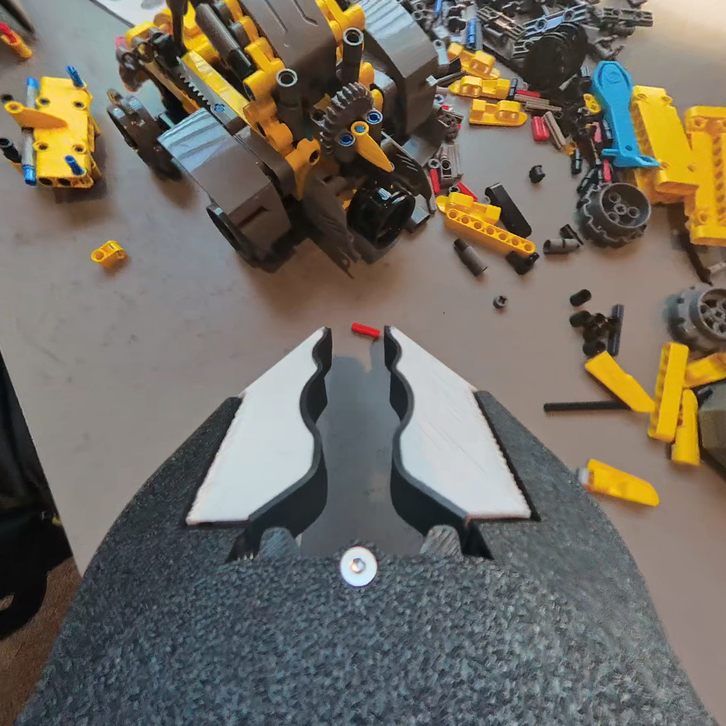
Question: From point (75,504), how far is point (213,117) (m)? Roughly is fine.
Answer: 0.19

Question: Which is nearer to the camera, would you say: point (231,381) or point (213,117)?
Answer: point (213,117)

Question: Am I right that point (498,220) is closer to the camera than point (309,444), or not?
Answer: no

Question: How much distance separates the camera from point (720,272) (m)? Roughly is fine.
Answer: 0.20

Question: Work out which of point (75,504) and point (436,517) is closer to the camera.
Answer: point (436,517)

